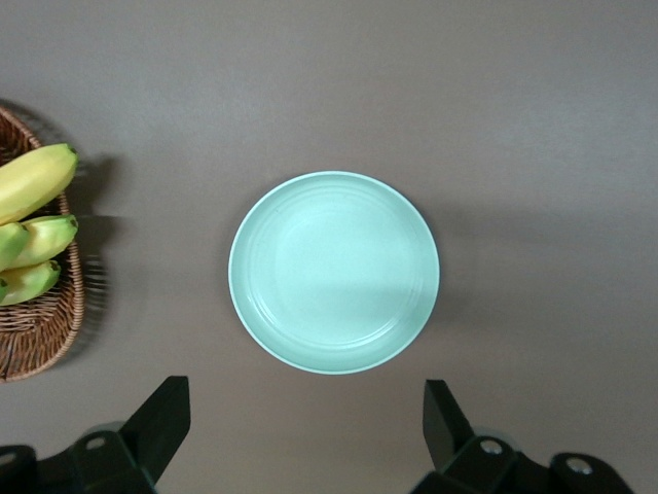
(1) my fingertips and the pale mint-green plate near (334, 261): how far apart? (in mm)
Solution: 236
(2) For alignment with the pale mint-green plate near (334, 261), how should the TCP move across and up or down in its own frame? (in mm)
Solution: right by 12, up by 32
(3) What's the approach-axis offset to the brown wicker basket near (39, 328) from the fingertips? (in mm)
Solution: 241
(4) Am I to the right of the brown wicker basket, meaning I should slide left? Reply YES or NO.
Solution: YES
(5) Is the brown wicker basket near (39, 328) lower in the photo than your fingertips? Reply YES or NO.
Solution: NO
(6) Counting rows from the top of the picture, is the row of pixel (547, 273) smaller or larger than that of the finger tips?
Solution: smaller
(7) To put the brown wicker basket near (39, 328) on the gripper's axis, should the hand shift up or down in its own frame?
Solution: down
